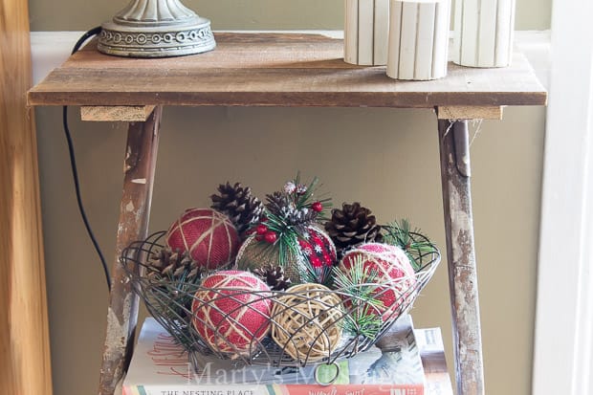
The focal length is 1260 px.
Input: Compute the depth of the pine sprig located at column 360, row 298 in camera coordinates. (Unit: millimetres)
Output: 998mm.
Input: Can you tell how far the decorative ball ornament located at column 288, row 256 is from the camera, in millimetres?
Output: 1041mm.
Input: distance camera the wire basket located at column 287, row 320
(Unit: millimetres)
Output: 1007mm.
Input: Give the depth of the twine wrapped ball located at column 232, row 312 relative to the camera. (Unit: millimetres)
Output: 995mm.
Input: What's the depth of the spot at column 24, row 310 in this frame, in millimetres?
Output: 1200mm.
